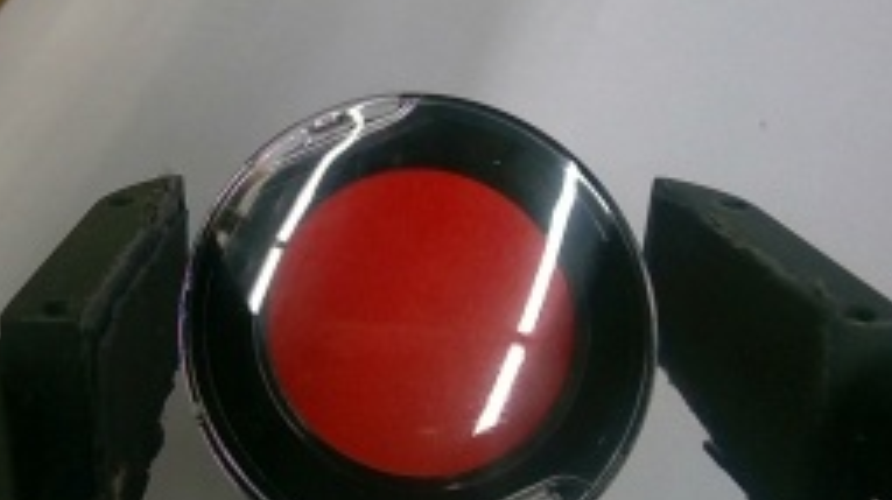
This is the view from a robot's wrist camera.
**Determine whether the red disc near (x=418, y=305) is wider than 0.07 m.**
no

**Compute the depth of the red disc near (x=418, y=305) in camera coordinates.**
0.085 m

